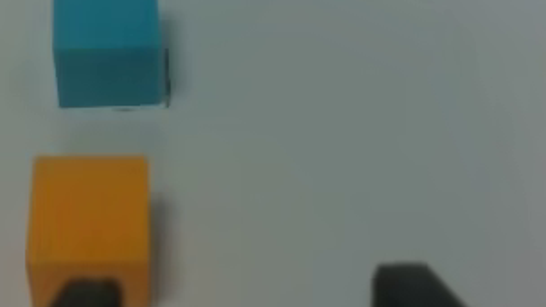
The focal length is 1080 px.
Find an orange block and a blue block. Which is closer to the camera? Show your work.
Orange block: at (92, 230), depth ≈ 35.4 cm
Blue block: at (106, 35), depth ≈ 40.3 cm
Comparison: 35.4 < 40.3
Closer to the camera: orange block
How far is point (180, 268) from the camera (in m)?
0.387
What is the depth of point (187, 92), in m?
0.437
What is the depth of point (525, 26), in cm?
46.4
